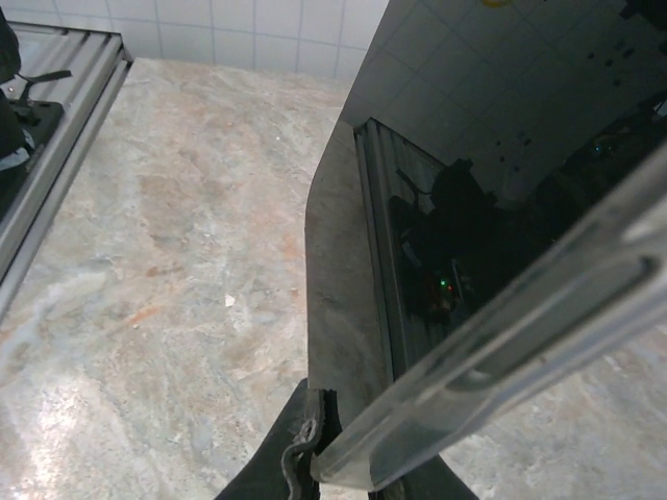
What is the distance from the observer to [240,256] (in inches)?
14.74

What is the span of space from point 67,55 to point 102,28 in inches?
3.31

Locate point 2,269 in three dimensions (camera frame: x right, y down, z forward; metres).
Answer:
(-0.273, 0.015, 0.328)

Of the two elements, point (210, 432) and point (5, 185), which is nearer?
point (210, 432)

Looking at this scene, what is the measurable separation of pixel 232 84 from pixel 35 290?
38.1cm

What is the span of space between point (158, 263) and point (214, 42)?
44.6cm

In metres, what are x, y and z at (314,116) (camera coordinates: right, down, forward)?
(-0.032, -0.183, 0.555)

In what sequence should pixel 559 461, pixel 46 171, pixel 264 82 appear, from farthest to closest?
pixel 264 82, pixel 46 171, pixel 559 461

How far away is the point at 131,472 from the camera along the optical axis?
25.0cm

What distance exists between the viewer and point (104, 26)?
0.61 meters

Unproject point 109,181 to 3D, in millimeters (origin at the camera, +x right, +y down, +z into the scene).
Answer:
(-231, -70, 411)

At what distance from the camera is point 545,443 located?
30.4 centimetres

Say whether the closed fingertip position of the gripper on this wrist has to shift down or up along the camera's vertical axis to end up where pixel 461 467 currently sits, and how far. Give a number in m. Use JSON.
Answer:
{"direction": "down", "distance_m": 0.117}

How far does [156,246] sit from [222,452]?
0.19 meters

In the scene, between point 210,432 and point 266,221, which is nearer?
point 210,432

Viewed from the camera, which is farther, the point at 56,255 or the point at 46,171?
the point at 46,171

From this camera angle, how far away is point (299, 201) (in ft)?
1.43

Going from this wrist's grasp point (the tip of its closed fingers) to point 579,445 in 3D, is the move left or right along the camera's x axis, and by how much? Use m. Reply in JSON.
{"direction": "right", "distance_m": 0.183}

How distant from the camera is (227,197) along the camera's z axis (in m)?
0.42

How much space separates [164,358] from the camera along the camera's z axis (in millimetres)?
300

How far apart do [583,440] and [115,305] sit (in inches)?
14.95

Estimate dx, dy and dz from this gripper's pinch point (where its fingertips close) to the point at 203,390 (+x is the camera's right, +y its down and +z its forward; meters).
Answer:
(-0.097, 0.065, 0.195)

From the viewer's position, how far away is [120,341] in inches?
11.97

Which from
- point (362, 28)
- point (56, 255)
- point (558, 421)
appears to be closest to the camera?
point (558, 421)

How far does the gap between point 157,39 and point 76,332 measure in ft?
1.69

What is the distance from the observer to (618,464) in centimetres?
30.2

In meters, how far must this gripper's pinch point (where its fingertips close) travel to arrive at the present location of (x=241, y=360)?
0.23
